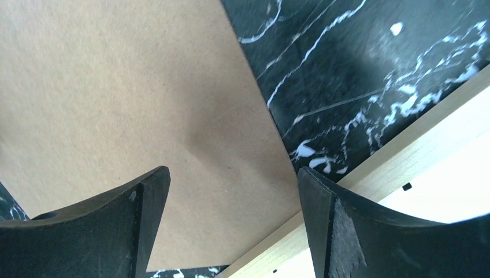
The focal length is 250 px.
Which side of the fingers is the plain brown backing board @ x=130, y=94 on, and how far over (centimetres)? Left: 6.8 centimeters.
Still short of the plain brown backing board after the jaws advance 3.4 centimeters straight ahead? (Y/N) Y.
